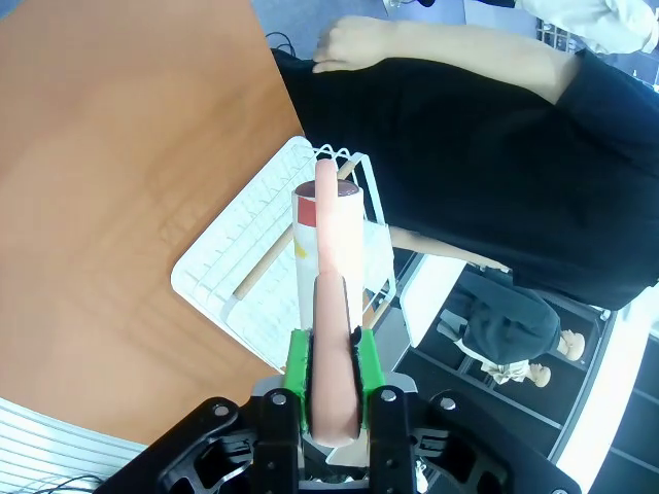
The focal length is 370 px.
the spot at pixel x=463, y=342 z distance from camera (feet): 8.0
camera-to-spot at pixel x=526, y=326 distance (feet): 6.7
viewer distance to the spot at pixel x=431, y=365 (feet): 15.7
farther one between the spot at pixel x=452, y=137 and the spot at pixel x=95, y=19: spot at pixel x=452, y=137
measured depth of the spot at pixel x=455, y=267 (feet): 5.3
